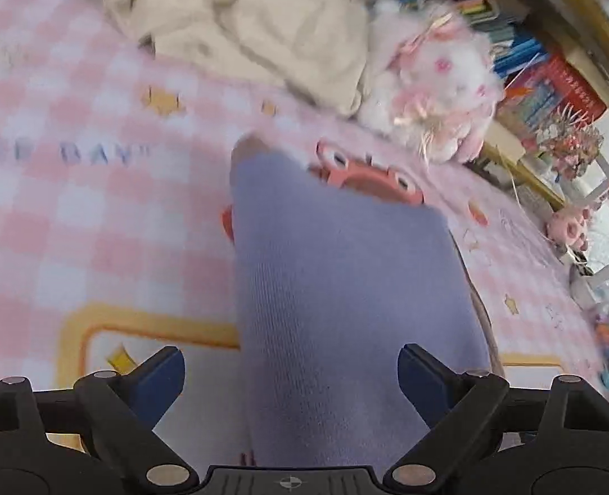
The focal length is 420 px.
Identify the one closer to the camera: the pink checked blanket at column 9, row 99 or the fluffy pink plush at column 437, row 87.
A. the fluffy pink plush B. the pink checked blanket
B
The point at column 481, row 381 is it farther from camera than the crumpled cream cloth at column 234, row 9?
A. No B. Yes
A
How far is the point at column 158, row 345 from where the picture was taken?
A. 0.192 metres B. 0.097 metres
A
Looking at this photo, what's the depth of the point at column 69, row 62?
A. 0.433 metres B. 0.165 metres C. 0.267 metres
C
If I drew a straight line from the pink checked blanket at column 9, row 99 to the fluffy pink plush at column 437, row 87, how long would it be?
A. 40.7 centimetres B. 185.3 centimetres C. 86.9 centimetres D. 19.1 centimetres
A
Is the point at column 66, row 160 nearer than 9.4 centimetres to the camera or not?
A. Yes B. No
B
